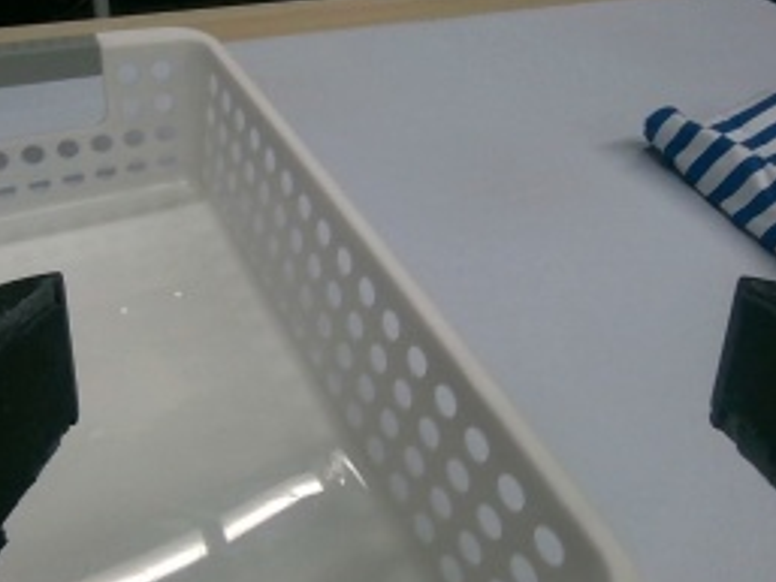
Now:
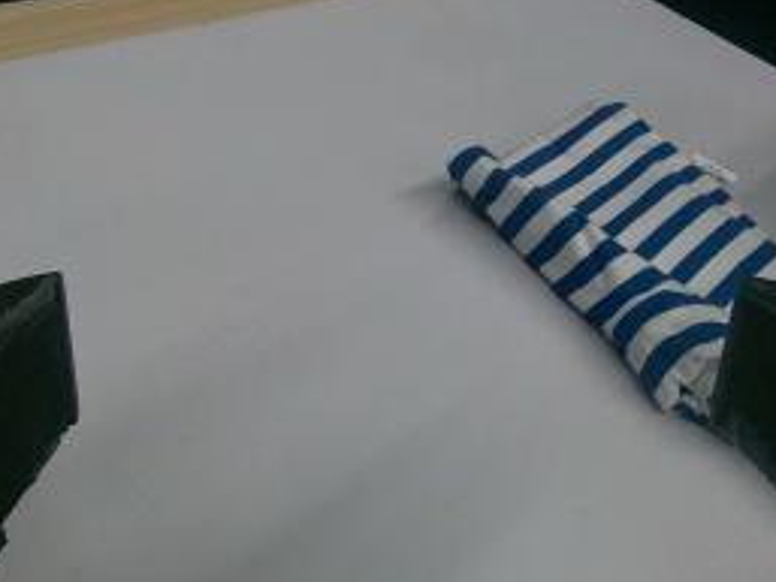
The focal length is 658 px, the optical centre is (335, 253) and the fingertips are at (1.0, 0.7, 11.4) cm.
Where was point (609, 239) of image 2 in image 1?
out of view
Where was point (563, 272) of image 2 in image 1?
[742, 204]
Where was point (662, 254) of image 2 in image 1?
out of view
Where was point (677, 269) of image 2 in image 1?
out of view
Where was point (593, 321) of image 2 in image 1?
[767, 244]
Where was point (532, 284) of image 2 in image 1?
[713, 216]
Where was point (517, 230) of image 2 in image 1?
[702, 173]
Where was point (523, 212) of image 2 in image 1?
[709, 156]
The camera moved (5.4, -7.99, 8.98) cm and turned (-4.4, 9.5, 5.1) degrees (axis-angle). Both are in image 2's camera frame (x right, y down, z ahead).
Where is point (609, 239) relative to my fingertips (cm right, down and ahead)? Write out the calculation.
Same point in image 1: out of view, so can't triangulate
Depth ≈ 27.7 cm
Right of the camera = (x - centre x) * depth / focal length = (609 - 335) * 27.7 / 658 = 11.5 cm
Down from the camera = (y - centre y) * depth / focal length = (239 - 253) * 27.7 / 658 = -0.6 cm
Offset = (right, down, depth) - fingertips = (11.5, -0.6, 27.7) - (1.0, 0.7, 11.4) = (10.5, -1.3, 16.3) cm
Between the fingers? no
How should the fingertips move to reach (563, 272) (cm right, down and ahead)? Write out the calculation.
Same point in image 1: (742, 204)
Lens distortion: small
Without the rotation = (742, 204) rotated by (4.4, -9.5, -5.1) degrees = (600, 130)
Disparity in y = 130 - 272 = -142 px
Pixels from centre = 130 - 253 = -123 px
Depth = (focal length * move down - pixels from centre * move ahead) / disparity = (658 * (-7.99) - (-123) * 8.98) / (-142) = (-5257.42 - (-1104.54)) / (-142) = -4152.88 / (-142) = 29.2 cm
Right of the camera = (x - centre x) * depth / focal length = (563 - 335) * 29.2 / 658 = 10.1 cm
Down from the camera = (y - centre y) * depth / focal length = (272 - 253) * 29.2 / 658 = 0.8 cm
Offset = (right, down, depth) - fingertips = (10.1, 0.8, 29.2) - (1.0, 0.7, 11.4) = (9.1, 0.1, 17.8) cm
Between the fingers? no
